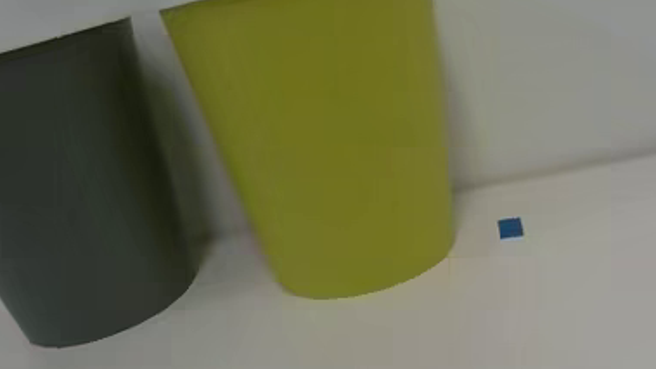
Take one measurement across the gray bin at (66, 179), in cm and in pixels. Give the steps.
Real size ≈ 22.4 cm
Edge pixels: (13, 51), (115, 333)
Size in pixels = √((115 − 13)² + (333 − 51)²) = 300 px
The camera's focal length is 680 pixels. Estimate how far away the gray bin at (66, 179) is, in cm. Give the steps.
Distance from the camera = focal length × real size ÷ size in pixels = 680 × 22.4 ÷ 300 = 50.8 cm
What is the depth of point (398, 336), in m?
0.446
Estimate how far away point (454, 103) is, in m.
0.614
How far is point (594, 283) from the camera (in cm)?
45.0
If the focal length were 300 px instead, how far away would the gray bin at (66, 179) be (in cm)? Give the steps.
Distance from the camera = focal length × real size ÷ size in pixels = 300 × 22.4 ÷ 300 = 22.4 cm
